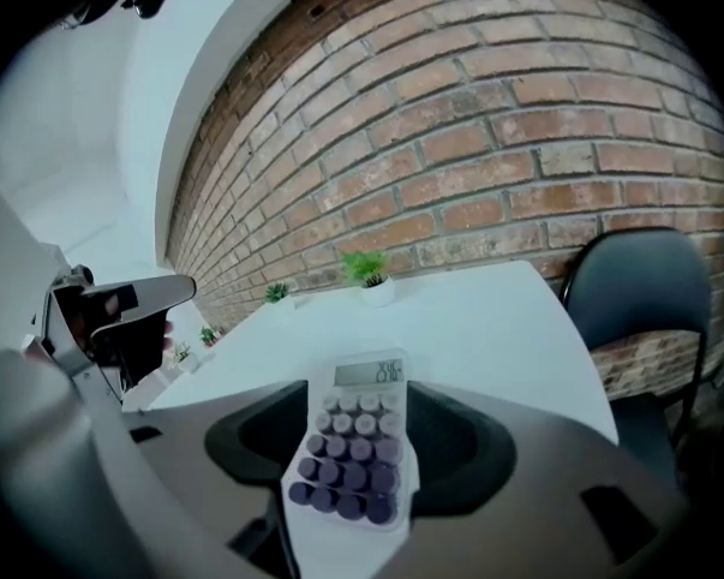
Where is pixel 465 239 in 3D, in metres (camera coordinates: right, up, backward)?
(0.183, 0.089, -0.292)

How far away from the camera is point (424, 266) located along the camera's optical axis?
0.350m

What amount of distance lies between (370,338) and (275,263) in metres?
0.433

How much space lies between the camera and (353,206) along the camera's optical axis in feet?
1.140

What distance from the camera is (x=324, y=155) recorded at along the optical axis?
313 millimetres

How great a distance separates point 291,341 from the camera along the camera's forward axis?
337 mm

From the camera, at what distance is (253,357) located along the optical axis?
0.330 meters

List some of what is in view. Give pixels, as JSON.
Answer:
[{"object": "calculator", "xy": [354, 458]}]

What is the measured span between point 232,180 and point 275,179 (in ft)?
0.678

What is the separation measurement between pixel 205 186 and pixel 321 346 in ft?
2.469

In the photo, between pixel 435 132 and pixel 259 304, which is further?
pixel 259 304

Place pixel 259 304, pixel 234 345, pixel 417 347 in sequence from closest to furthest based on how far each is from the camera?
pixel 417 347 < pixel 234 345 < pixel 259 304

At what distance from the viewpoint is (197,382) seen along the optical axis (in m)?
0.304

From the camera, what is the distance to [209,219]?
597mm

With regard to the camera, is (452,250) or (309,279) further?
(309,279)

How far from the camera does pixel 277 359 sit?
0.295 m

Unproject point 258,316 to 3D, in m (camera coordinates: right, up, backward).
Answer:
(-0.339, -0.088, -0.542)

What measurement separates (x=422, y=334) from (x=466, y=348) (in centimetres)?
6.2
